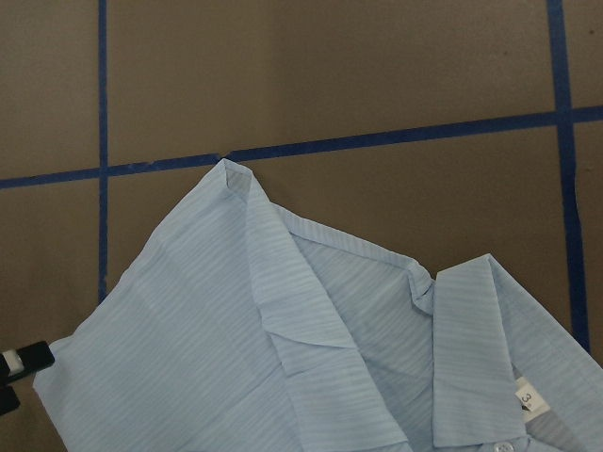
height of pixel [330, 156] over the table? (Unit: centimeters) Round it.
It's 0 cm up.
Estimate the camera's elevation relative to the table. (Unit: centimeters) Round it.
The camera is at 33 cm.
